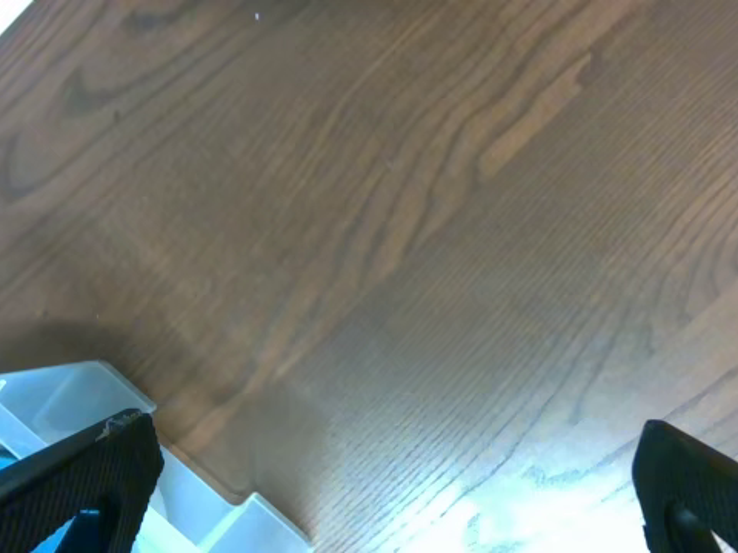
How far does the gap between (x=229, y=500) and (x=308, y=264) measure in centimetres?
19.9

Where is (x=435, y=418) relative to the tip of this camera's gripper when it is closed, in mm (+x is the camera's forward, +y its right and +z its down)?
(286, 48, 74)

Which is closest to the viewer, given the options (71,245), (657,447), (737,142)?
(657,447)

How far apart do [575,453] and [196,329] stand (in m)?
0.31

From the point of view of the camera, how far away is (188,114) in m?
0.40

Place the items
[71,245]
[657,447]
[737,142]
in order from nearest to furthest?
[657,447], [737,142], [71,245]

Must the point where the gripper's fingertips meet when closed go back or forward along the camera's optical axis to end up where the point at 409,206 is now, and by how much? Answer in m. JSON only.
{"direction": "forward", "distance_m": 0.282}

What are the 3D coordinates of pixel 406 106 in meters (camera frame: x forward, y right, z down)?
(0.375, 0.029, -0.128)

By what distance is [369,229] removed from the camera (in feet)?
1.25

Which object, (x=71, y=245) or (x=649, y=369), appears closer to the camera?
(x=649, y=369)

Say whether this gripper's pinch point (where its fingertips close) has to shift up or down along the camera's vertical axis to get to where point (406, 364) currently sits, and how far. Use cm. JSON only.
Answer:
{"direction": "down", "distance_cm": 3.3}

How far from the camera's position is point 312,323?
0.39 m

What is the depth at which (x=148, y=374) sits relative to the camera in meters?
0.41

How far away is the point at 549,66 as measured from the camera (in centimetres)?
36.2

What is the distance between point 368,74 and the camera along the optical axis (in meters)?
0.38

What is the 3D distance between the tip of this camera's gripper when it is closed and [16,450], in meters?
0.27

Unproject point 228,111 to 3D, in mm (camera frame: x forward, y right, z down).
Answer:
(391, -109, -129)

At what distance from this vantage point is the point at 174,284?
40.2 centimetres

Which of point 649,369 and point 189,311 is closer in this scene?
point 649,369

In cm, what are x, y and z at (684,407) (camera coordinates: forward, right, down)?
(36.0, 23.6, 9.8)

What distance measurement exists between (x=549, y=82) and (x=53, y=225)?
406 mm

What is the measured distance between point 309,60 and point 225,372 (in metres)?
0.25

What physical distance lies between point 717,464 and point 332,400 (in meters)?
0.34

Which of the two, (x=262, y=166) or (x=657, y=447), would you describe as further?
(x=262, y=166)

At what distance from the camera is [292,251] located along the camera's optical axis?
0.39 m

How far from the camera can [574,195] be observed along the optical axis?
363mm

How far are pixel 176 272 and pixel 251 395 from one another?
11.4cm
